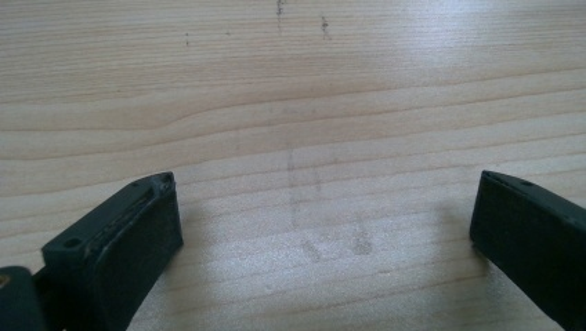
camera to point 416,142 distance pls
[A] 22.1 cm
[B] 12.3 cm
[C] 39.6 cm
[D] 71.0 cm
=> [B] 12.3 cm
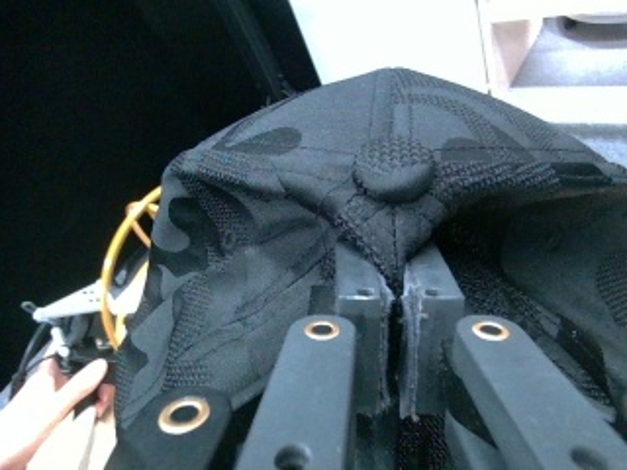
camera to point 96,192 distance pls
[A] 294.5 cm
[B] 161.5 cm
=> [B] 161.5 cm
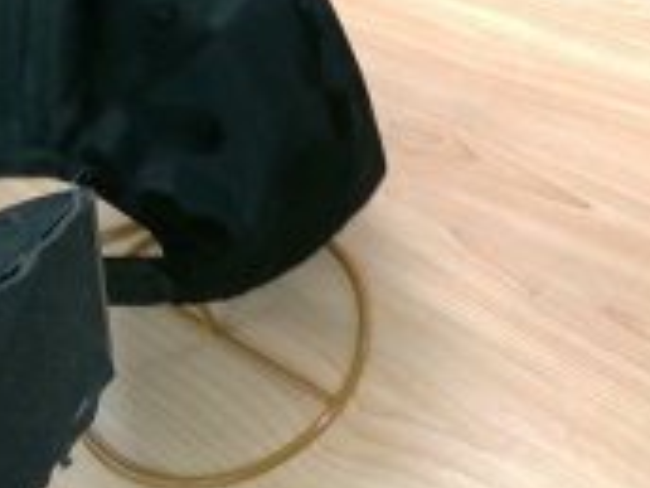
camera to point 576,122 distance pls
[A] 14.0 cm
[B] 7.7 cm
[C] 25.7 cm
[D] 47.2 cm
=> [D] 47.2 cm
